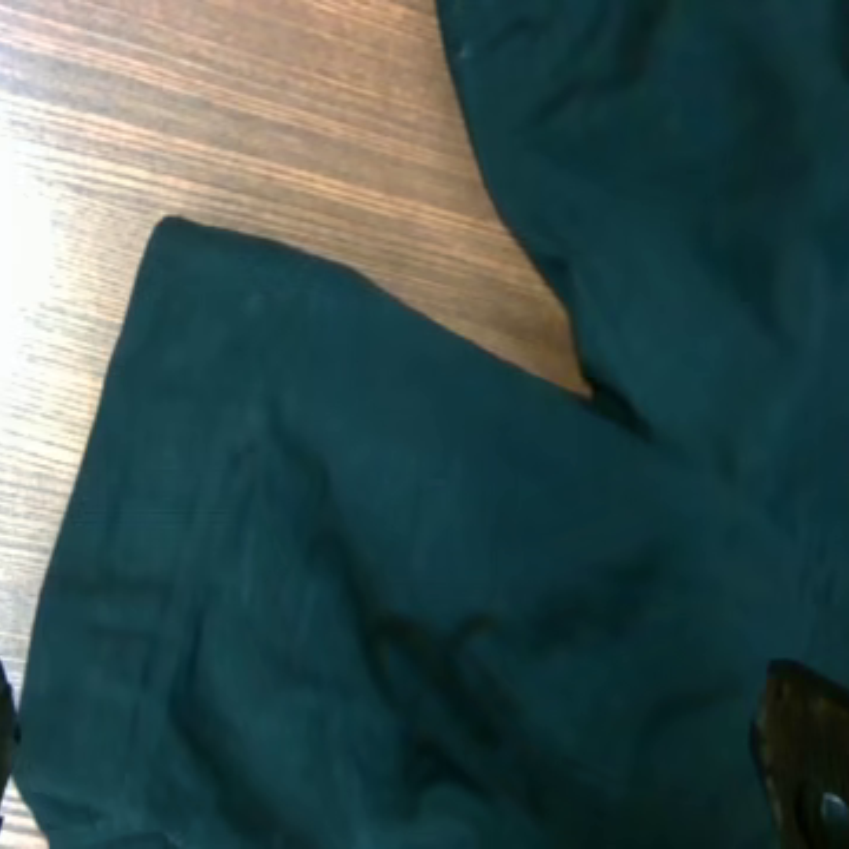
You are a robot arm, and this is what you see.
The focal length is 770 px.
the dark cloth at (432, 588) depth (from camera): 12 inches.
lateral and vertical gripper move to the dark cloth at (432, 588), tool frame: Right: 1 inch / down: 5 inches.
